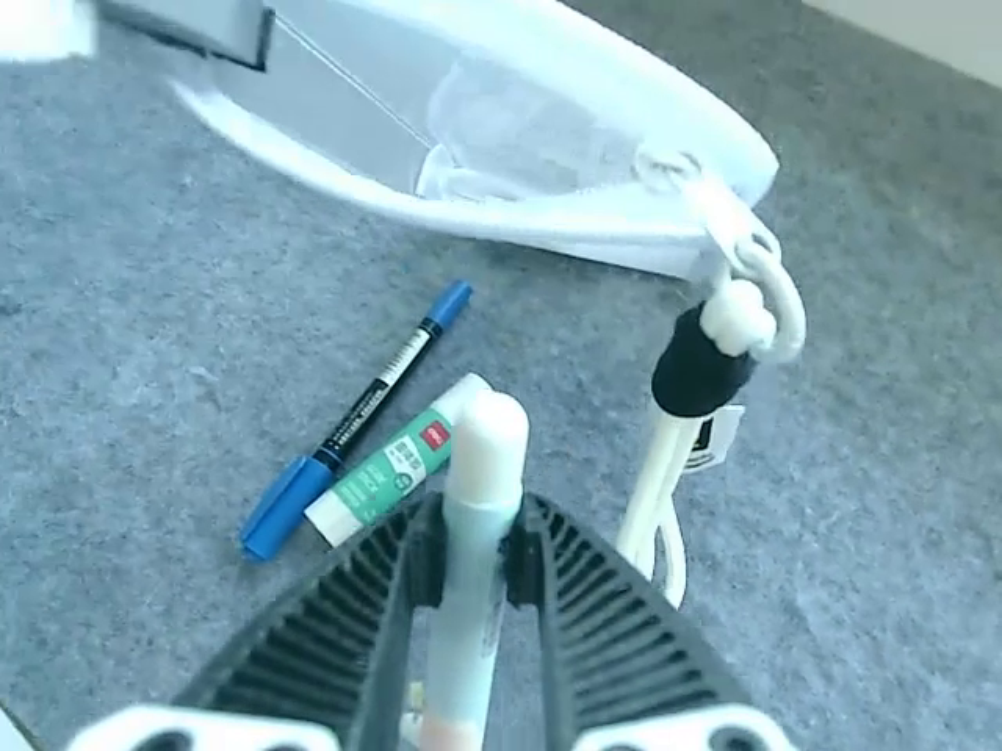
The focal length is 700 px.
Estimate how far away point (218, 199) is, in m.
0.36
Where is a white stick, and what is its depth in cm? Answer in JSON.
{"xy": [481, 504], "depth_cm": 11.6}
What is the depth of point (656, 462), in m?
0.17
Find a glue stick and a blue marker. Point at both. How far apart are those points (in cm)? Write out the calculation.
Glue stick: pixel (387, 476), depth ≈ 25.9 cm
Blue marker: pixel (284, 504), depth ≈ 26.3 cm
Offset in the image plane ≈ 4.1 cm
Depth offset = 26.3 − 25.9 = 0.4 cm
Distance = √(offset in the image plane² + depth offset²) = √(4.1² + 0.4²) = 4.1 cm
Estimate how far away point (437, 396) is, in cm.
29.5
